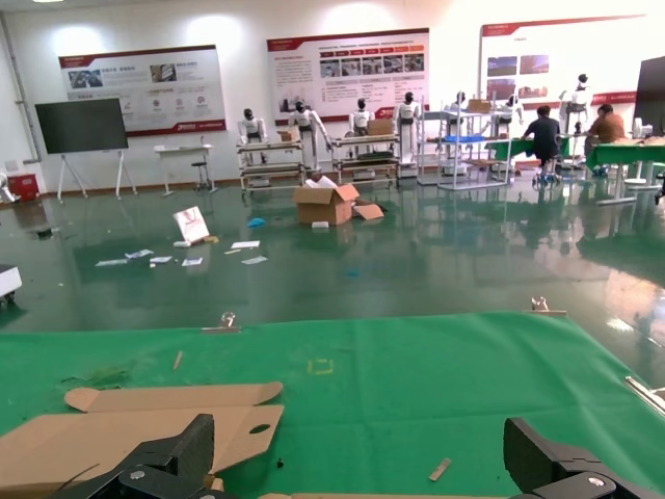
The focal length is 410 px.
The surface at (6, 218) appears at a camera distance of 568 centimetres.
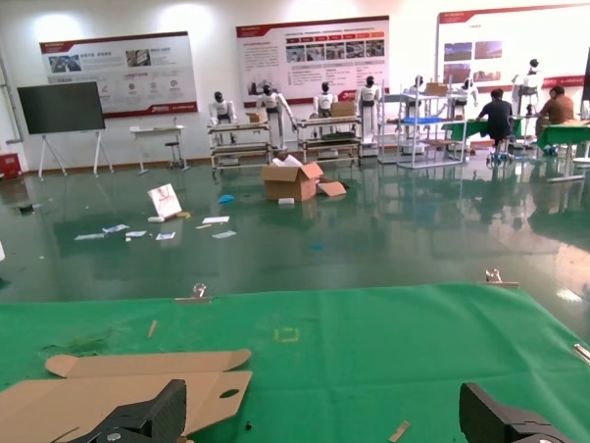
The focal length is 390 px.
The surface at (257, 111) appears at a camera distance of 638 centimetres.
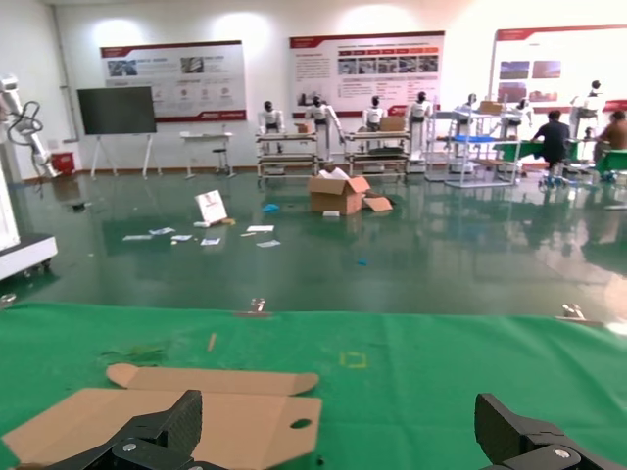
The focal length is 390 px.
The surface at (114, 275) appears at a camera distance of 294 centimetres.
